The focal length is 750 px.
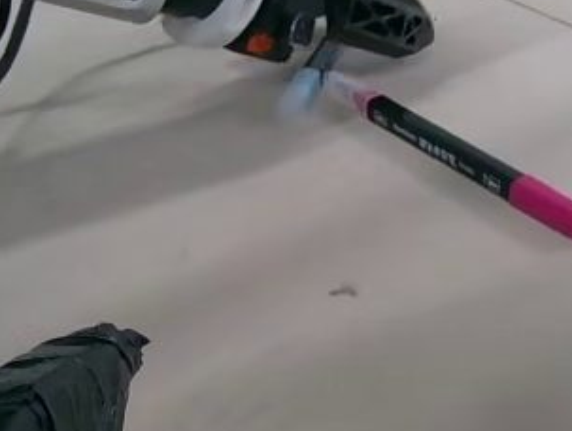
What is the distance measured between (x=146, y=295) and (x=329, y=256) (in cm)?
6.0

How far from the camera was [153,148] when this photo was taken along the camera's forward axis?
31.0 centimetres

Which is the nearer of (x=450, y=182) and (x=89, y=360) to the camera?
(x=89, y=360)

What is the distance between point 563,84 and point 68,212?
21.6cm

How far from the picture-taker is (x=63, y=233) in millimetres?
266

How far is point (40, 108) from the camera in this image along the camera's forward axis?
34.8 centimetres

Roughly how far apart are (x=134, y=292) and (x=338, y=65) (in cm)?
17.3

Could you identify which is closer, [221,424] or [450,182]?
[221,424]

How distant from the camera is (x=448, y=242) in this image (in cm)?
24.6

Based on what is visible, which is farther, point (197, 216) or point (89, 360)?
point (197, 216)

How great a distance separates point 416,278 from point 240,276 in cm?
5.5

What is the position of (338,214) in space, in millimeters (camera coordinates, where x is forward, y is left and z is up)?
(263, -19, 0)

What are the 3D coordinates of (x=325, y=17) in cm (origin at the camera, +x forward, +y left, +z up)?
(33.3, -1.7, 8.4)

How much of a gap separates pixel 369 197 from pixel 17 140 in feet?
0.507

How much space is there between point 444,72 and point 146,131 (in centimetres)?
13.7

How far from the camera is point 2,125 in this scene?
13.25 inches

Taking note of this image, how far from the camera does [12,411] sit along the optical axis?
70 millimetres

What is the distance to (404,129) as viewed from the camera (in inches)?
11.72

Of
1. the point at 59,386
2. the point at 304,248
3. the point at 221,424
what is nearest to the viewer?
the point at 59,386

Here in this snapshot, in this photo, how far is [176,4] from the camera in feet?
0.984

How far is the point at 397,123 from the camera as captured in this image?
300mm

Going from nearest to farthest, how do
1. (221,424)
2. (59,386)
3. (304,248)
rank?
(59,386) → (221,424) → (304,248)

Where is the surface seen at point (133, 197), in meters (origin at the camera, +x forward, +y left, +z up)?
(0.281, 0.056, 0.006)
